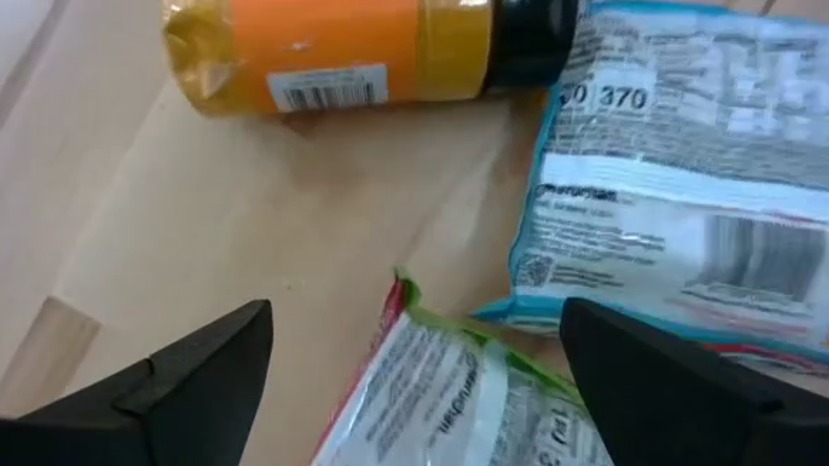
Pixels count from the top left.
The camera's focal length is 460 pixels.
[request] If I wanted my jaws lined up with the snack packet near [456, 418], how far would I slide sideways? Give it in mm. Just the number. Count right as positive.
[reply] 12
[request] Seen from my wrist camera, is the snack packet near [456, 418] above or below my line, and how far? Give it in mm. Just the number. Count down as positive.
[reply] 35
[request] How far forward until the jaws are level with the snack packet near [456, 418]? Give it in mm. Just the number.
[reply] 6
